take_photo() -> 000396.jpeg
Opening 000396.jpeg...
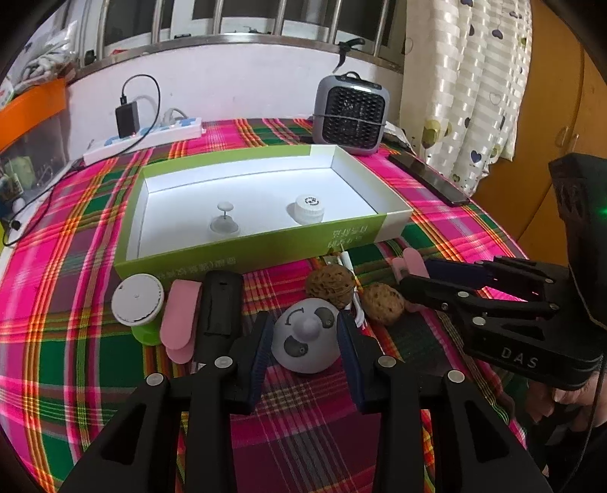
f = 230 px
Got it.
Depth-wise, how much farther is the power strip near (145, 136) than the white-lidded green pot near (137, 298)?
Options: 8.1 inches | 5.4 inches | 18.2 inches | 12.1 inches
8.1 inches
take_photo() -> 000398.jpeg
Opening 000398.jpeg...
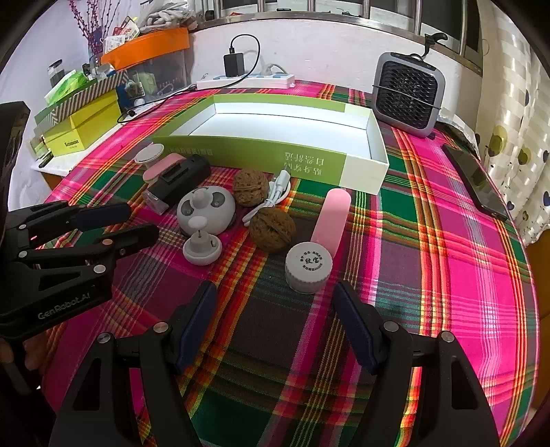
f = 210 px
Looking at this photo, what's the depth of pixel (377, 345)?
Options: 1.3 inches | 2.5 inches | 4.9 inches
2.5 inches
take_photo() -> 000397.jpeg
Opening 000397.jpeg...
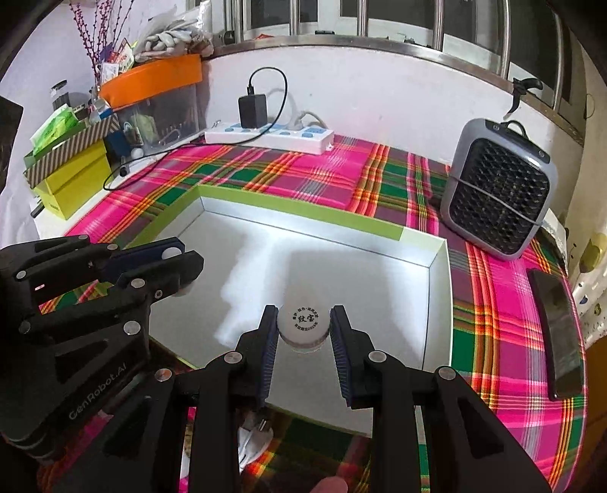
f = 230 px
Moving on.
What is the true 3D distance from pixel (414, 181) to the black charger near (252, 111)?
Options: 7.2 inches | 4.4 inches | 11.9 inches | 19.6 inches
11.9 inches
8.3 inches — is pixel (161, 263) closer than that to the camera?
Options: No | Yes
Yes
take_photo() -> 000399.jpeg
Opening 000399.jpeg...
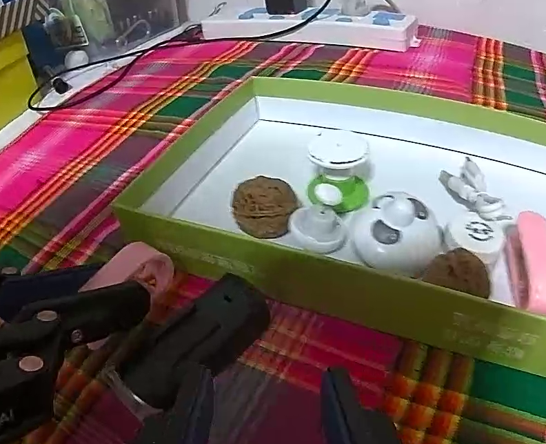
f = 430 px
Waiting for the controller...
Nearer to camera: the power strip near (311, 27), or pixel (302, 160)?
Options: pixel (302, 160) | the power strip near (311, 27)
pixel (302, 160)
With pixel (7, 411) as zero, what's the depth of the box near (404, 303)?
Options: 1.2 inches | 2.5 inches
2.5 inches
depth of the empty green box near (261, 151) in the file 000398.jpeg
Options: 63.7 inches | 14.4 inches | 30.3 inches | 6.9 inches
6.9 inches
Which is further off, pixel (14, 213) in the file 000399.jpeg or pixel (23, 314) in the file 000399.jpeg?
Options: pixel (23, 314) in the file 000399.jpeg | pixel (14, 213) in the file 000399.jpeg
pixel (14, 213) in the file 000399.jpeg
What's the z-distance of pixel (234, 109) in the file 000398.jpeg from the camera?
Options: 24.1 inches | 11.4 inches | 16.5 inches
11.4 inches
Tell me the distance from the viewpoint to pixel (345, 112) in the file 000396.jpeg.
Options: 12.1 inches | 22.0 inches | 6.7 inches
12.1 inches
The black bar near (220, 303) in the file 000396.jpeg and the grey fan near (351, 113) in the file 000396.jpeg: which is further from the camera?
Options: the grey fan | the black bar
the grey fan
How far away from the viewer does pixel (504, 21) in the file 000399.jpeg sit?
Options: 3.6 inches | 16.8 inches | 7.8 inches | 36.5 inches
16.8 inches
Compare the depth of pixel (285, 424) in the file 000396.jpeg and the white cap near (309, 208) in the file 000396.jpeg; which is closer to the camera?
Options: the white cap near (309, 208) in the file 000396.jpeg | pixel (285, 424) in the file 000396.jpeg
pixel (285, 424) in the file 000396.jpeg
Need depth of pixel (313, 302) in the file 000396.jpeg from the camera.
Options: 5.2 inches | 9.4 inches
5.2 inches
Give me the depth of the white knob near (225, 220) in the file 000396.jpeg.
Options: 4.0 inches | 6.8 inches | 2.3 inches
6.8 inches
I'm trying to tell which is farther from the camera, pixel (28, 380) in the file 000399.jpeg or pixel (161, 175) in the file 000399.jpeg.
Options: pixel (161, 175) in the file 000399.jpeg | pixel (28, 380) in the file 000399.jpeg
pixel (161, 175) in the file 000399.jpeg
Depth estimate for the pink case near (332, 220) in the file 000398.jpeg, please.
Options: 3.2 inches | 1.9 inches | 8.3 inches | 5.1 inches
5.1 inches
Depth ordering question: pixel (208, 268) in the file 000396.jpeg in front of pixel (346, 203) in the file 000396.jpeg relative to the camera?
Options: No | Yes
Yes
